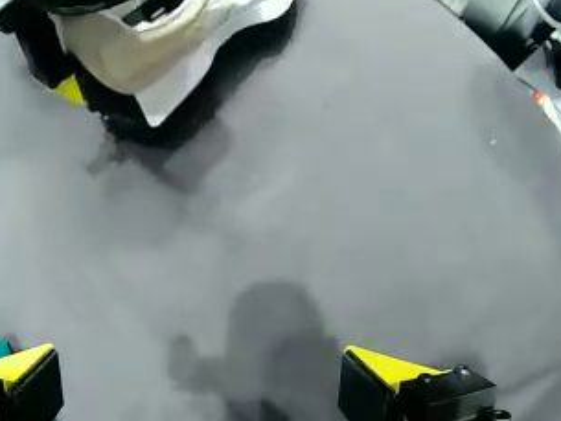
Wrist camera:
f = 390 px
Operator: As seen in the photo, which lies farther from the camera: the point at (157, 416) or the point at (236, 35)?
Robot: The point at (236, 35).
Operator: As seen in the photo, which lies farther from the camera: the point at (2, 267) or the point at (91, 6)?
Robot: The point at (2, 267).
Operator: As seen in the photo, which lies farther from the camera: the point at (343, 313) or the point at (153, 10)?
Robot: The point at (343, 313).
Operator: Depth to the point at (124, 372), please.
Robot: 26.4 cm.
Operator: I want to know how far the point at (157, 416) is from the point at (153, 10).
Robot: 29.9 cm.
